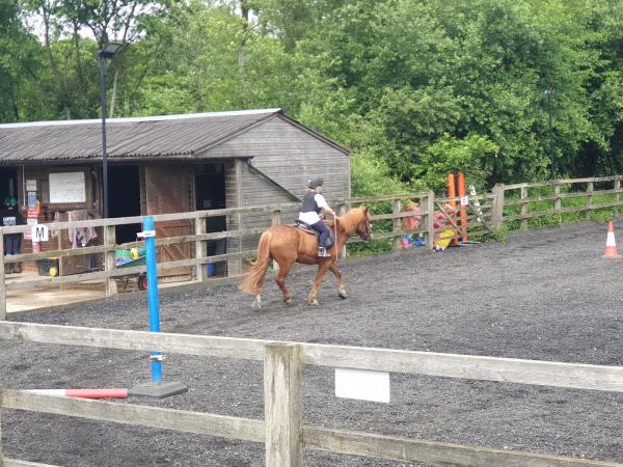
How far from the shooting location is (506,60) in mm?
29969

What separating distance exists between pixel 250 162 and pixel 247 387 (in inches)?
401

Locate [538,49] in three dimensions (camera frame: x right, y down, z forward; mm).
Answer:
(6951, -5647, 30141)

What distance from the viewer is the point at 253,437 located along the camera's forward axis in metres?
4.98

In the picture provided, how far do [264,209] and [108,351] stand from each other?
6.90 m

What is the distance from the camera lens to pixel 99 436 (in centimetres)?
763

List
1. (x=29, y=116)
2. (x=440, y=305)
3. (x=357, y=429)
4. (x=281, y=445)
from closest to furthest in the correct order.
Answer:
(x=281, y=445) < (x=357, y=429) < (x=440, y=305) < (x=29, y=116)

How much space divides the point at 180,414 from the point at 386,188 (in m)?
18.8

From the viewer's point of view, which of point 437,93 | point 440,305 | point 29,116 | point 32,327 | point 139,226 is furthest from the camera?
point 29,116

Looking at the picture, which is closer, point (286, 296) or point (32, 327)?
point (32, 327)

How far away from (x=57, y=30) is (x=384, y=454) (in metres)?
33.4

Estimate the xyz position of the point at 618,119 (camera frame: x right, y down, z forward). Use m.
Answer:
(10.28, -3.81, 32.97)

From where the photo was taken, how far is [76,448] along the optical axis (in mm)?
7301

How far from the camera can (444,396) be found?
28.4 feet

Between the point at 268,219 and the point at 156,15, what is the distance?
1981 centimetres

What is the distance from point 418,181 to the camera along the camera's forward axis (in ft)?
83.0

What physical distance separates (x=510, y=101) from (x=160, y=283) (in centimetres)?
1381

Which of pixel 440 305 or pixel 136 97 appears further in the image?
pixel 136 97

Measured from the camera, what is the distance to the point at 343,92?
28.1 metres

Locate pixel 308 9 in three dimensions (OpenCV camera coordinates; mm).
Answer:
(-92, -7925, 34844)

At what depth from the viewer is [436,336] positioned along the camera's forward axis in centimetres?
1153

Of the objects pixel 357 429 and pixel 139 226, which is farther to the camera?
pixel 139 226

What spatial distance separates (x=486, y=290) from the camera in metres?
15.8
